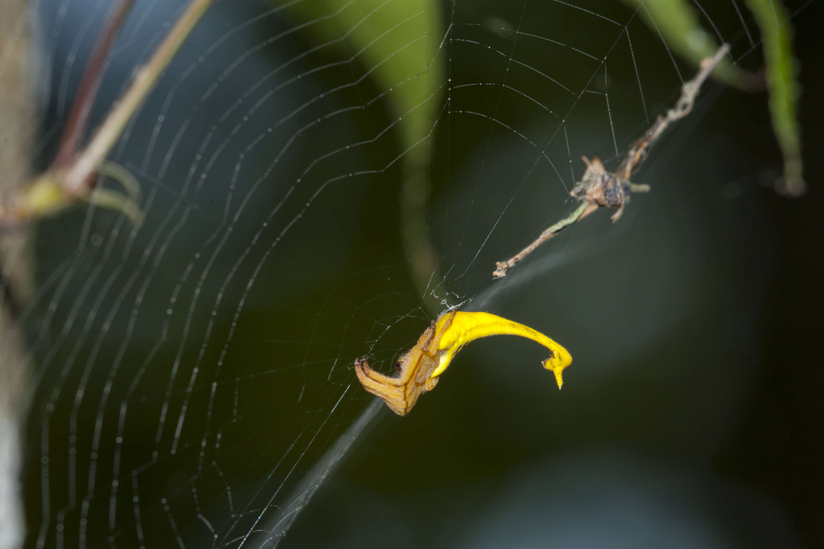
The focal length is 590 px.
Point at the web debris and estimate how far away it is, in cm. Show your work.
Location: (619, 180)
Endpoints: (500, 277), (728, 44)
Span in the image = √((728 - 500)² + (277 - 44)²) = 326 px
True span ≈ 5.0 cm
Distance from the camera = focal length × true span / span in the image = 590 × 5.0 / 326 = 9.0 cm
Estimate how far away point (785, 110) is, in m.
0.089
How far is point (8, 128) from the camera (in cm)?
8.7
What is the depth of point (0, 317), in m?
0.088
